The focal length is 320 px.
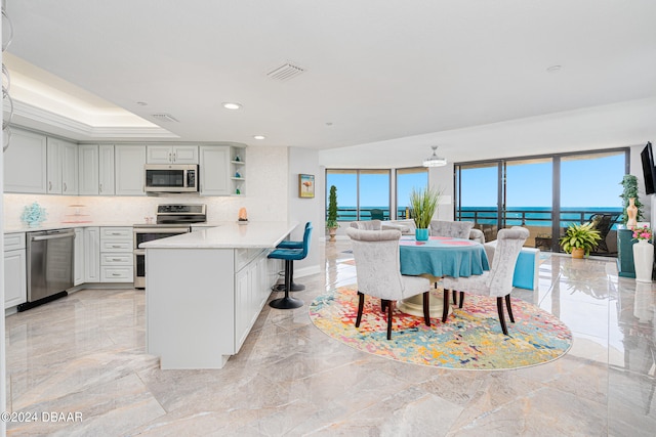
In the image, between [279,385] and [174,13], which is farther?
[279,385]

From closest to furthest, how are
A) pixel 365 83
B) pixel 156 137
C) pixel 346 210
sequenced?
pixel 365 83 < pixel 156 137 < pixel 346 210

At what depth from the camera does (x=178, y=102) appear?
3047 mm

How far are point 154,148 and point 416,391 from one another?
4786 millimetres

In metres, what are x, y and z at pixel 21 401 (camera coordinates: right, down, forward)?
(-1.91, 1.14, 1.96)

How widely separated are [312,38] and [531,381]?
2.67 metres

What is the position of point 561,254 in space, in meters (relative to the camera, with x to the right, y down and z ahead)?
(5.49, 0.84, 7.42)

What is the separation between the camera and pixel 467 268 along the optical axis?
304cm

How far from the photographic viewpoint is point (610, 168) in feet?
23.0

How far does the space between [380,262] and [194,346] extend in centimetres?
165

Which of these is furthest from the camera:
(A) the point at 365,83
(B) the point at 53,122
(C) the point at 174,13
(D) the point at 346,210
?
(D) the point at 346,210

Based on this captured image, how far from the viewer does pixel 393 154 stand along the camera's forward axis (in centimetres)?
764

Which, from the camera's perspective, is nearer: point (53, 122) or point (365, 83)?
point (365, 83)

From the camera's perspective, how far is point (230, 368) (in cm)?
234

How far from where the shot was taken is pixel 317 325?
10.3ft

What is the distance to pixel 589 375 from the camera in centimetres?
221

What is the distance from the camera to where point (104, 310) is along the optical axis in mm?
3648

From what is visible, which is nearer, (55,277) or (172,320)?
(172,320)

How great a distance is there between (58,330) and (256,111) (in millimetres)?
2903

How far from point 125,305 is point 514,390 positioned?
4.10m

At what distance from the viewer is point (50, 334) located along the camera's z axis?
2.96 m

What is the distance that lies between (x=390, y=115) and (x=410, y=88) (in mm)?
764

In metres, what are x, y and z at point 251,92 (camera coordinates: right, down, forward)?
(-0.67, -1.11, 2.78)
